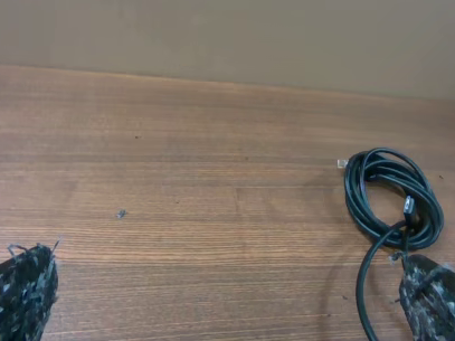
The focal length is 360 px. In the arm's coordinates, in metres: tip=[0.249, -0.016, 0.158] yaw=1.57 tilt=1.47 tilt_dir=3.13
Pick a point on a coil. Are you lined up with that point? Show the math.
Coil: pixel (392, 198)
Where the gripper would land if it went straight down: below the picture
Gap right in the picture: about 0.209 m
Gap up in the picture: about 0.259 m
Picture right, in the arm's axes = (cos(yaw), sin(yaw)) = (cos(1.57), sin(1.57)) = (0.001, 1.000)
Picture up, in the arm's axes = (-sin(yaw), cos(yaw)) = (-1.000, 0.001)
Move = gap right * picture right + gap up * picture up = 0.209 * (0.001, 1.000) + 0.259 * (-1.000, 0.001) = (-0.259, 0.209) m
Goal = tip + move = (0.249, -0.016) + (-0.259, 0.209) = (-0.010, 0.193) m
Length of the move = sqrt((-0.259)^2 + 0.209^2) = 0.333 m
Lined up (within 0.02 m)? 0.333 >= 0.02, so no
